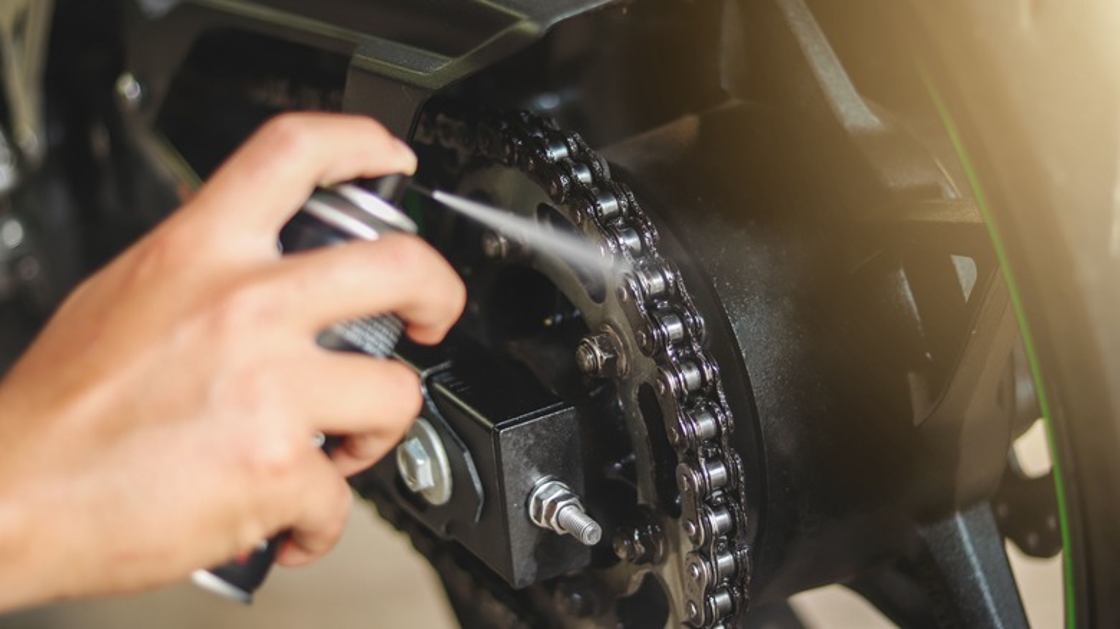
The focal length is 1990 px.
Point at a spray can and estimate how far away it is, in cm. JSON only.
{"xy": [348, 336], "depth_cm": 55.8}
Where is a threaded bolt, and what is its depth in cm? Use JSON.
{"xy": [562, 511], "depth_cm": 63.1}
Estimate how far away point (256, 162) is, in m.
0.55
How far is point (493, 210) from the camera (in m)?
0.68
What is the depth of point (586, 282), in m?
0.63
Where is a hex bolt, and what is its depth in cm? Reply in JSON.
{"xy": [424, 464], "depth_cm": 67.1}
